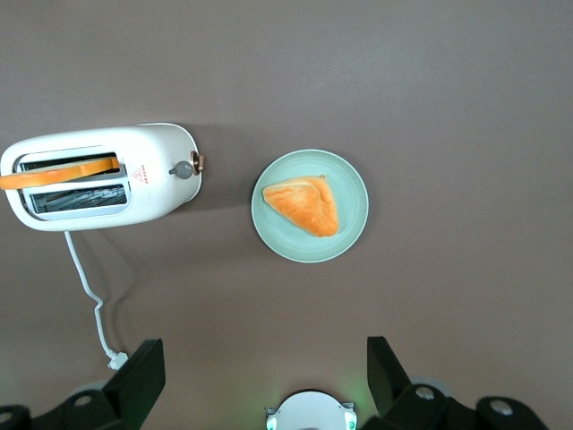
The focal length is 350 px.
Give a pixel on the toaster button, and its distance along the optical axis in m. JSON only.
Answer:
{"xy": [183, 168], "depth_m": 0.457}

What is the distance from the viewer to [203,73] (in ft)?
1.828

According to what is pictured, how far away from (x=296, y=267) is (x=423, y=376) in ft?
1.147

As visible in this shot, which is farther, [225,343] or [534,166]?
[225,343]

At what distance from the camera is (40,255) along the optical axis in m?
0.643

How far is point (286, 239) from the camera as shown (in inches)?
24.32

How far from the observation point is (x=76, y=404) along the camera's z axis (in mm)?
92

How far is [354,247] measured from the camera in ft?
2.056

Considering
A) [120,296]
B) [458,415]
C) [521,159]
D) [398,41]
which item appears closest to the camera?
[458,415]

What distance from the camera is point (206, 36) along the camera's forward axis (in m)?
0.544

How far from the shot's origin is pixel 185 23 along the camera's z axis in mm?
540

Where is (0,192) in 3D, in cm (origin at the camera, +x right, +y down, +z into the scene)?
(-52.0, -4.2, 61.3)

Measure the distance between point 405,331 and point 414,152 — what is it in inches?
13.55

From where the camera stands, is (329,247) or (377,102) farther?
(329,247)

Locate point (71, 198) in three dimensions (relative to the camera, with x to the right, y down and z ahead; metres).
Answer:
(-0.300, -0.024, 0.468)

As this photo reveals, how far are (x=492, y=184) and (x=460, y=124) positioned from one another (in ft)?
0.402

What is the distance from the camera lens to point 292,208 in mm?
565

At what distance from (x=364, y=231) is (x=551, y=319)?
0.408 meters
